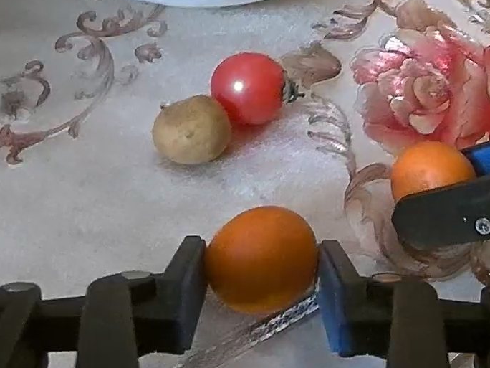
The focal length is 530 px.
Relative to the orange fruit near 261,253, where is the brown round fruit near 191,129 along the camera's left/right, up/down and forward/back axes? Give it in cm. 2.5 cm to the left, 3.3 cm up, 4.5 cm forward
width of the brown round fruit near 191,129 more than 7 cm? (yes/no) no
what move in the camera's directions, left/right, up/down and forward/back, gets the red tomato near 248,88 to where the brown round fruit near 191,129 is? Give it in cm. 2.0 cm to the left, 1.5 cm down, 1.2 cm back
